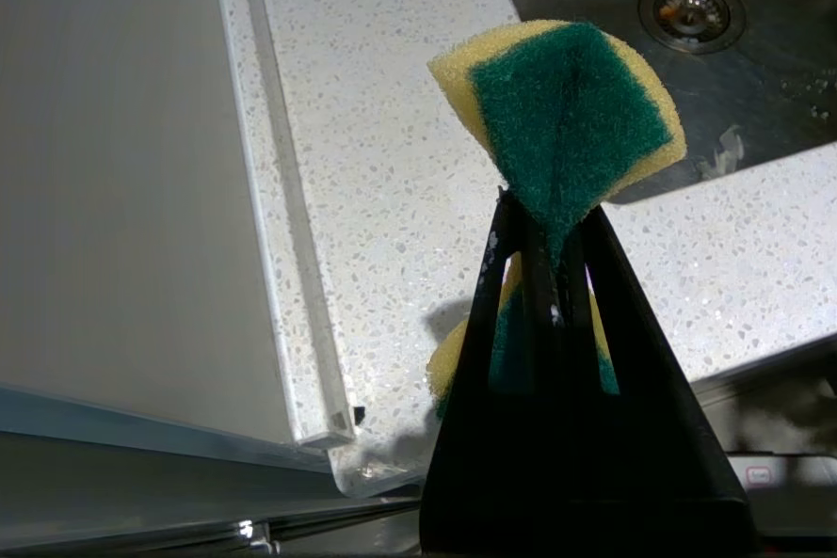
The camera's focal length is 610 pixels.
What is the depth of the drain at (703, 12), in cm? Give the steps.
Physical size ≈ 11.0 cm
Edges: (639, 12), (743, 12)
Apparent size = 743 − 639 = 104 px
Depth = focal length × physical size ÷ apparent size = 610 × 11.0 ÷ 104 = 64.5 cm
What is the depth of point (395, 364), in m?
0.27
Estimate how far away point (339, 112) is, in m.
0.33
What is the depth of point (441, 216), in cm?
30.1
